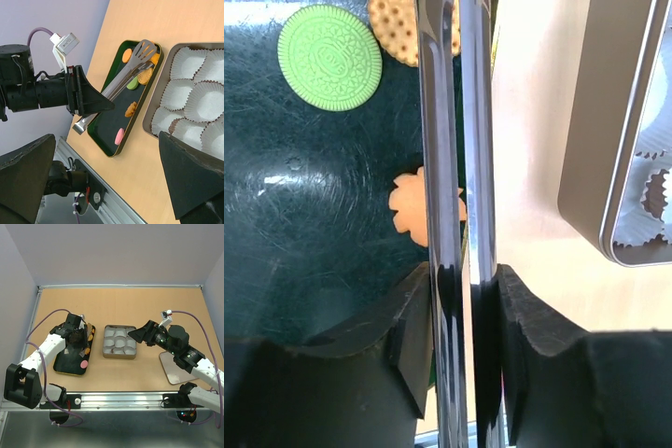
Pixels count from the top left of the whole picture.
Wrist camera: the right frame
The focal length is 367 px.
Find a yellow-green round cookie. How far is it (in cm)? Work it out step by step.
Location: (329, 45)
Edges: (295, 92), (363, 23)
Size in the image = sqrt((363 - 295)^2 + (92 - 23)^2) = 97 px
Actual size ≈ 4.4 cm
Depth = focal length * actual size / size in the image = 367 * 4.4 / 97 = 16.6 cm
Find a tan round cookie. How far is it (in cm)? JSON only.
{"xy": [392, 28], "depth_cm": 15.8}
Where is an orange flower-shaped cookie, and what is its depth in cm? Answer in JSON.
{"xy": [409, 205], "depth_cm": 19.6}
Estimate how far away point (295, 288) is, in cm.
21.7
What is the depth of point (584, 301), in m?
0.286
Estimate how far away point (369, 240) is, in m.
0.214
